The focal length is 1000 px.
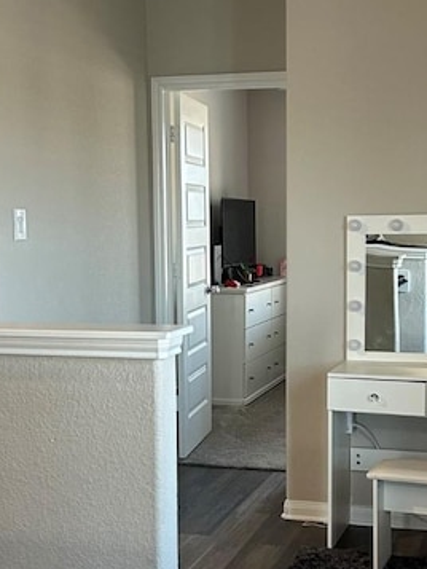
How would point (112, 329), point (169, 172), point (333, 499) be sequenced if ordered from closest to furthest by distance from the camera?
point (112, 329), point (333, 499), point (169, 172)

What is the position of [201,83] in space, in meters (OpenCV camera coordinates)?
(-0.06, -1.01, 5.06)

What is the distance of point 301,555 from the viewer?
378 cm

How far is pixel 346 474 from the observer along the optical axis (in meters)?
4.09

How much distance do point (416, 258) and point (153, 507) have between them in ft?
6.71

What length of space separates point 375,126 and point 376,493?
1511 mm

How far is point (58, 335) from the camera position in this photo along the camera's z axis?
7.96 ft

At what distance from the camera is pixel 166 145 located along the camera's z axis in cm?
519

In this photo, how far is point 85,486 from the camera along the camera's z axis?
97.4 inches

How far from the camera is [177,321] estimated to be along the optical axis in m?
5.38

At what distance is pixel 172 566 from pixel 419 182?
2162 mm

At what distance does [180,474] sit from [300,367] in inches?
44.3

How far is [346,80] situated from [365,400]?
1.33 metres

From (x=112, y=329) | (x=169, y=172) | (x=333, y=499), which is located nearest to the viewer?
(x=112, y=329)

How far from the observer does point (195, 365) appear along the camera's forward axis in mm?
5559

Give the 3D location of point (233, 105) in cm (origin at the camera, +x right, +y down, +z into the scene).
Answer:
(16, -141, 795)

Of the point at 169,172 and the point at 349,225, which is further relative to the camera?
the point at 169,172

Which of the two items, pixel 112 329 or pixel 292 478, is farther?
pixel 292 478

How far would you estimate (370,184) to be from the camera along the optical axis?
413cm

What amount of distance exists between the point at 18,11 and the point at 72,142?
632mm

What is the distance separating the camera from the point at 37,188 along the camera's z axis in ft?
13.2

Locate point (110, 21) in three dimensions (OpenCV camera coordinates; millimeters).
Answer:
(-474, -1215, 4673)

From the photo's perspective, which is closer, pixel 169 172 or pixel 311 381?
pixel 311 381
